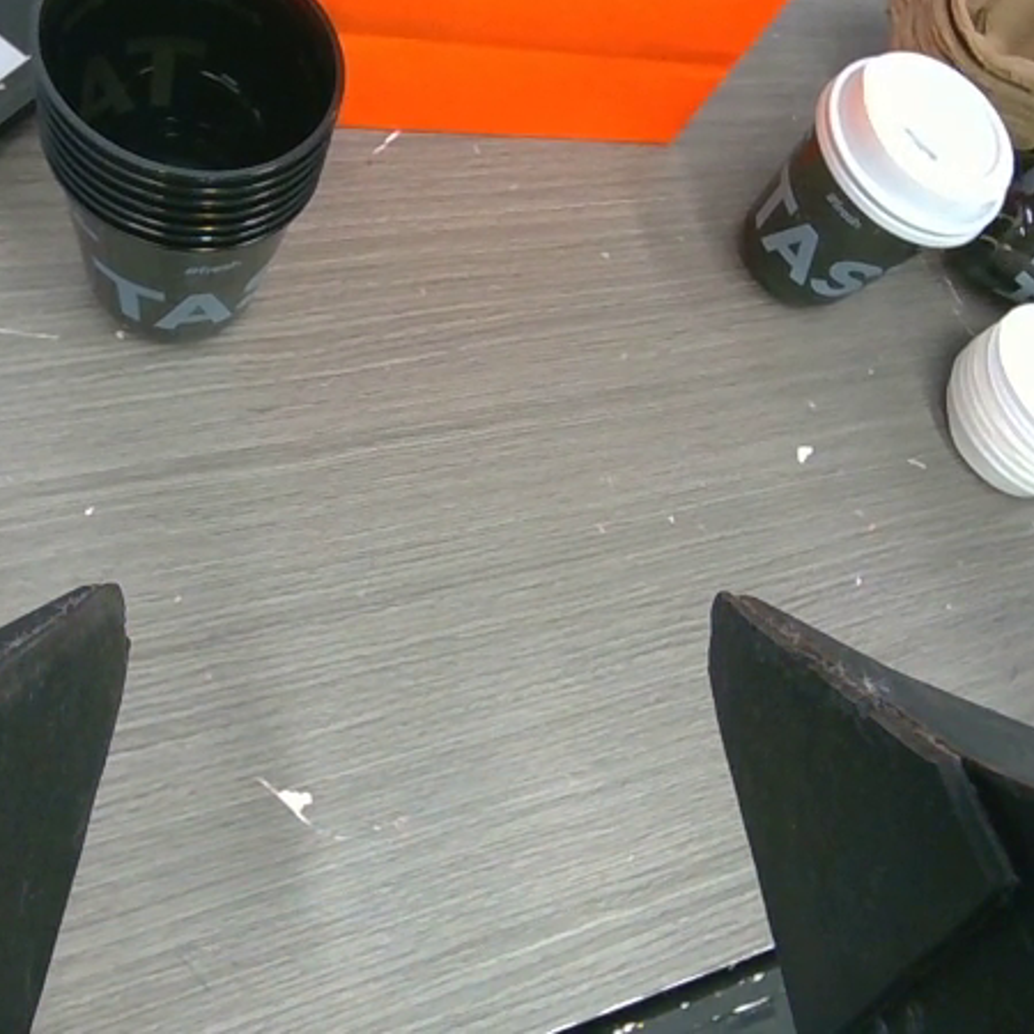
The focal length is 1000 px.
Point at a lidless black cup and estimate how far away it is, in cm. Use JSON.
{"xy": [184, 40], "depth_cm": 32.8}
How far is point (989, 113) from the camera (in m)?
0.423
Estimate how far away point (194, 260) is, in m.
0.312
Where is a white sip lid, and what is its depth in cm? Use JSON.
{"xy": [915, 143], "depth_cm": 40.5}
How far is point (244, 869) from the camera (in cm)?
33.7
